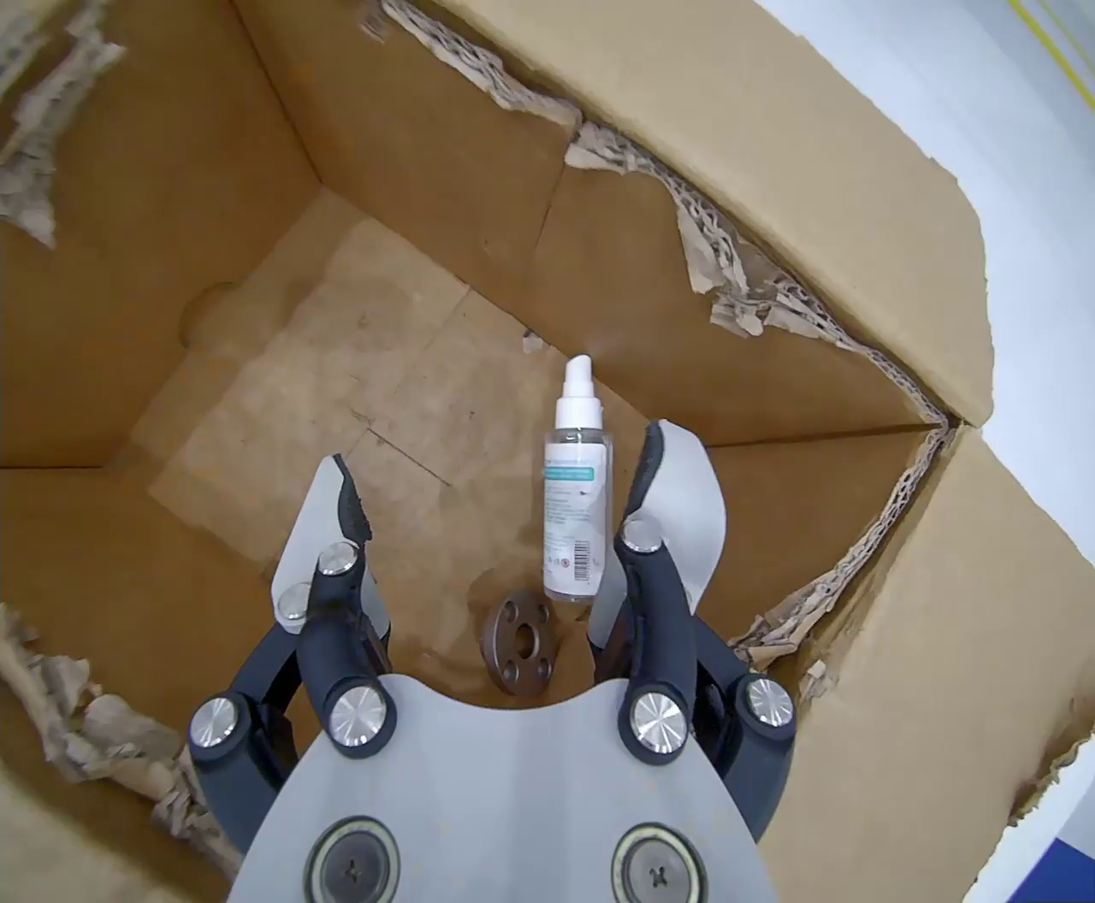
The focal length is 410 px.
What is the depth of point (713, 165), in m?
0.12
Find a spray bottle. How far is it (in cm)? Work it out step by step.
Pixel: (577, 514)
Opposite edges: (543, 478), (611, 479)
Apparent span = √((611 − 543)² + (479 − 478)²) = 68 px
Physical span ≈ 3.8 cm
Depth = focal length × physical span ÷ apparent span = 410 × 3.8 ÷ 68 = 22.9 cm
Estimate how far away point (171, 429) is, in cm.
23.9
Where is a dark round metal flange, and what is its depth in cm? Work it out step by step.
Pixel: (517, 640)
Opposite edges: (509, 694), (529, 590)
Apparent span = √((529 − 509)² + (694 − 590)²) = 106 px
Physical span ≈ 5.7 cm
Depth = focal length × physical span ÷ apparent span = 410 × 5.7 ÷ 106 = 22.0 cm
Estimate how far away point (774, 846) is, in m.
0.11
